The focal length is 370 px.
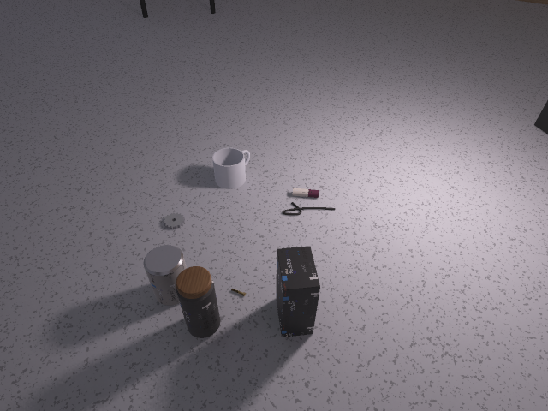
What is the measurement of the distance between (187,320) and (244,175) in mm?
470

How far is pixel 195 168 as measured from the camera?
3.574ft

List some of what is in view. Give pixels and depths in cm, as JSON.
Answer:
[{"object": "mug", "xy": [230, 173], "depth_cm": 98.6}, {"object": "battery", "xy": [306, 193], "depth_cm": 98.7}, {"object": "gear", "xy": [174, 221], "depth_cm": 91.7}]

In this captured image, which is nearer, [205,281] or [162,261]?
[205,281]

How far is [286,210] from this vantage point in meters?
0.95

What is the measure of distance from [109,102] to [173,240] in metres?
0.77

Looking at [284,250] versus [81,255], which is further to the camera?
[81,255]

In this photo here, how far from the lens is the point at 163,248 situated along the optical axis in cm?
72.3

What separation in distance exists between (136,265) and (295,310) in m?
0.40

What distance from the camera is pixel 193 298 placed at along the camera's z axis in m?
0.61

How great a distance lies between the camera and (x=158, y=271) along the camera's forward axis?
68.3 cm

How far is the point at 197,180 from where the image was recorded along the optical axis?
1.05 meters

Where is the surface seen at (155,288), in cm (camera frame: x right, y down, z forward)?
(-23.1, 16.2, 72.0)

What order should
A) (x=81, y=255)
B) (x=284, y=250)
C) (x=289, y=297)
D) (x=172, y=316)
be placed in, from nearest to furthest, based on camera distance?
1. (x=289, y=297)
2. (x=284, y=250)
3. (x=172, y=316)
4. (x=81, y=255)

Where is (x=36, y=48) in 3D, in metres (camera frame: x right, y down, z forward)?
(-1.109, -0.730, 1.743)

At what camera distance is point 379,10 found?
2255 millimetres

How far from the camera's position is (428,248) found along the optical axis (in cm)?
87.0

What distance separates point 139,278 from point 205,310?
23.8cm
